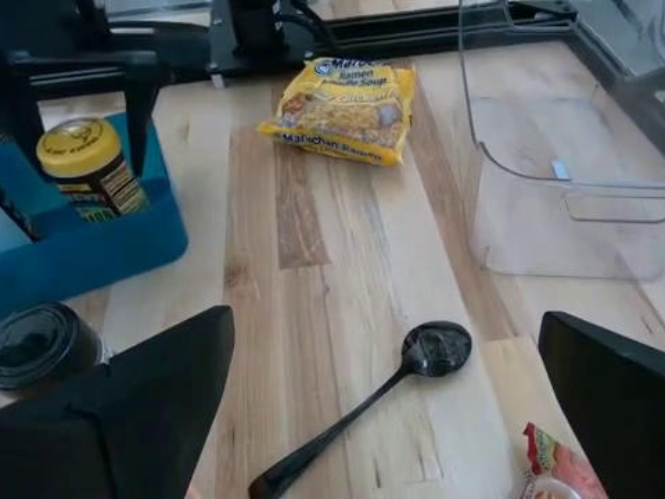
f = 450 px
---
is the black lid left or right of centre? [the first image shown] left
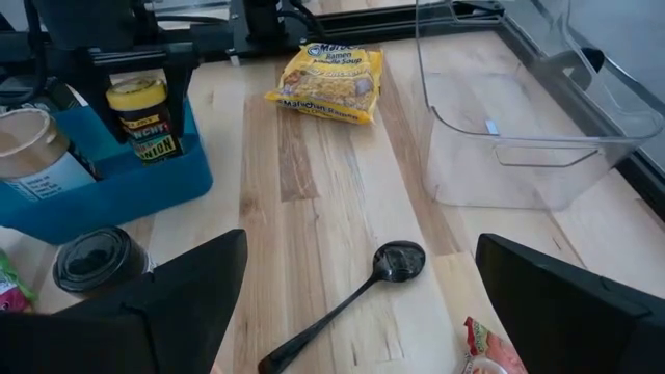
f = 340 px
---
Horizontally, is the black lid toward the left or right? left
